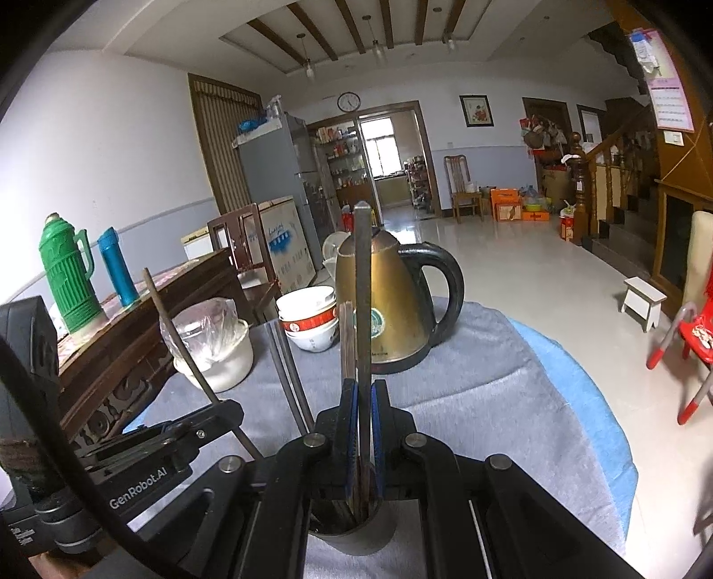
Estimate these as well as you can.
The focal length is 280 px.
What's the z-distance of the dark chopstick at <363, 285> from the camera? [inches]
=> roughly 3.7 inches
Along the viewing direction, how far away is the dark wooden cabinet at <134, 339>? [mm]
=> roughly 490 millimetres
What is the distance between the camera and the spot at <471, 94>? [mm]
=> roughly 3043 millimetres
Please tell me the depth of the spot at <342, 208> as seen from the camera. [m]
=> roughly 4.119 metres
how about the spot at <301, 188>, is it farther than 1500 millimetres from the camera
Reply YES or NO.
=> YES
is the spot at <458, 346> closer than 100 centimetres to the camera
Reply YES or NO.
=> YES
